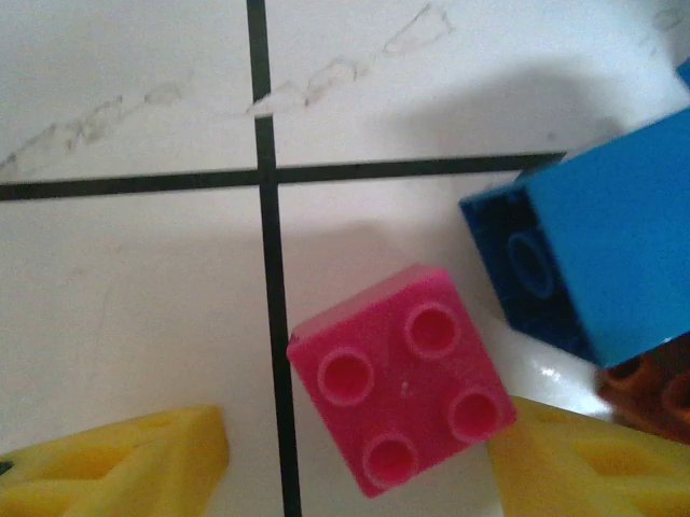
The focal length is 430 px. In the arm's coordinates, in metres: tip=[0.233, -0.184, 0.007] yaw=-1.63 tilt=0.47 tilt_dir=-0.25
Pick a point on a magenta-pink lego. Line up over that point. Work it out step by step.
Magenta-pink lego: at (401, 379)
Going straight down, the gripper lands at: (349, 416)
Gap right in the image ~ 0.006 m
Gap up in the image ~ 0.014 m
Image right, in the arm's axes = (cos(yaw), sin(yaw)) = (cos(-1.63), sin(-1.63)) = (-0.059, -0.998)
Image up, in the arm's axes = (-sin(yaw), cos(yaw)) = (0.998, -0.059)
Move = gap right * image right + gap up * image up = 0.006 * (-0.059, -0.998) + 0.014 * (0.998, -0.059) = (0.014, -0.007) m
Goal = tip + move = (0.233, -0.184) + (0.014, -0.007) = (0.247, -0.191) m
Distance to move = sqrt(0.014**2 + (-0.007)**2) = 0.016 m
Lined up to begin with (within 0.02 m)? 0.016 < 0.02, so yes
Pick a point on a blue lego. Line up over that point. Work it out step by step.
Blue lego: at (615, 248)
Going straight down, the gripper lands at: (349, 416)
Gap right in the image ~ 0.037 m
Gap up in the image ~ 0.036 m
Image right, in the arm's axes = (cos(yaw), sin(yaw)) = (cos(-1.63), sin(-1.63)) = (-0.059, -0.998)
Image up, in the arm's axes = (-sin(yaw), cos(yaw)) = (0.998, -0.059)
Move = gap right * image right + gap up * image up = 0.037 * (-0.059, -0.998) + 0.036 * (0.998, -0.059) = (0.034, -0.039) m
Goal = tip + move = (0.233, -0.184) + (0.034, -0.039) = (0.267, -0.223) m
Distance to move = sqrt(0.034**2 + (-0.039)**2) = 0.052 m
Lined up to begin with (within 0.02 m)? 0.052 >= 0.02, so no
